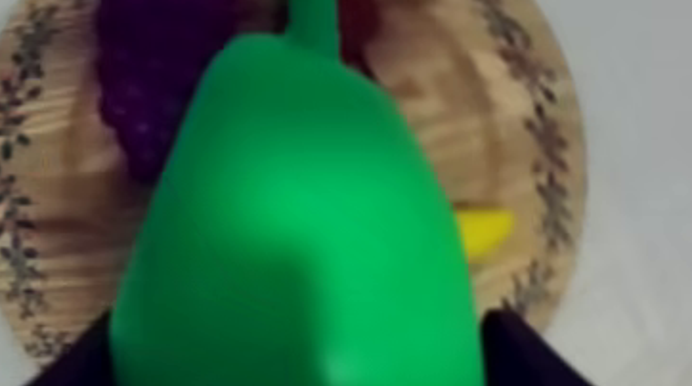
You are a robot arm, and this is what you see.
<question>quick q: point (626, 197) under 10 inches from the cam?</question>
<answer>no</answer>
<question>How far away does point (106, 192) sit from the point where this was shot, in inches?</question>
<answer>13.3 inches</answer>
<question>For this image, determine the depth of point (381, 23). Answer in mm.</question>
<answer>362 millimetres</answer>
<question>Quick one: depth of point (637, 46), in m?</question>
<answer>0.394 metres</answer>
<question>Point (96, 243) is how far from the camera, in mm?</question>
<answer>335 millimetres</answer>
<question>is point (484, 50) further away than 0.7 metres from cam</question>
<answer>no</answer>
